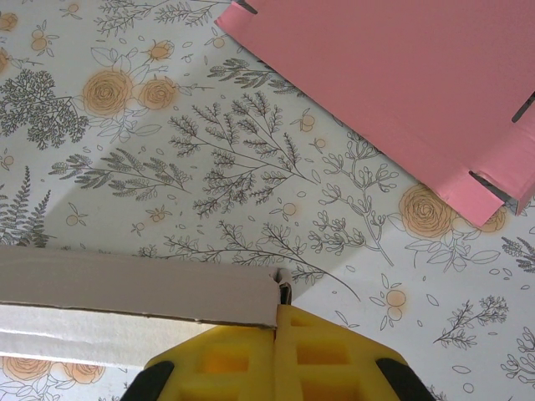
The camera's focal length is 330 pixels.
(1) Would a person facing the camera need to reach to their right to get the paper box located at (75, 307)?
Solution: Yes.
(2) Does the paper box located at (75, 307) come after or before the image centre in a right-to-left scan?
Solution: After.
